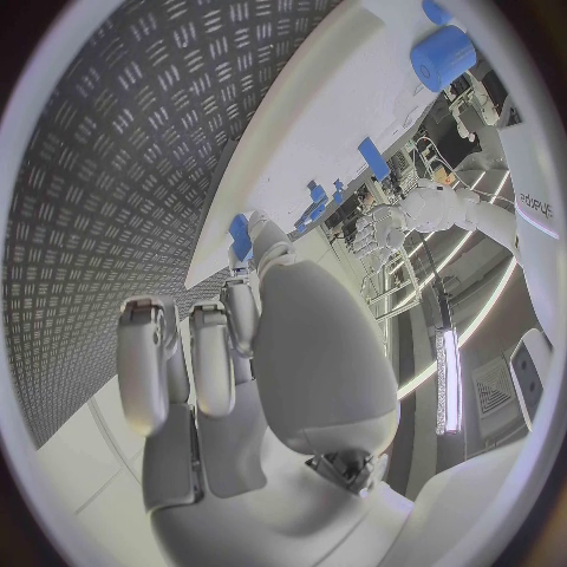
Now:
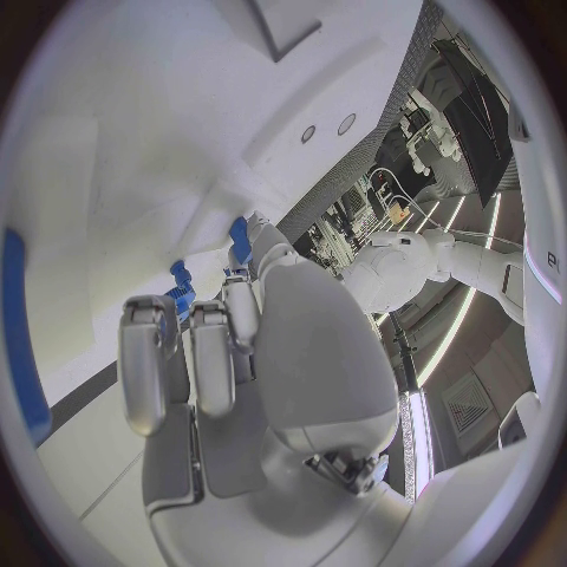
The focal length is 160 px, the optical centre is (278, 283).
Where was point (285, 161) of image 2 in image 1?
[383, 139]
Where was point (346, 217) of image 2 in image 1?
[395, 175]
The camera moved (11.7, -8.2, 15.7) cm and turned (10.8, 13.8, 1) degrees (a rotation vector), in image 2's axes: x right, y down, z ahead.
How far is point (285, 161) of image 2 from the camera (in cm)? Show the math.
In image 1: (383, 139)
Lens distortion: too large to triangulate
Depth by eye: about 11.0 cm
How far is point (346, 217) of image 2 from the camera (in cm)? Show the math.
In image 1: (395, 175)
Lens distortion: too large to triangulate
Depth by eye: about 68.7 cm
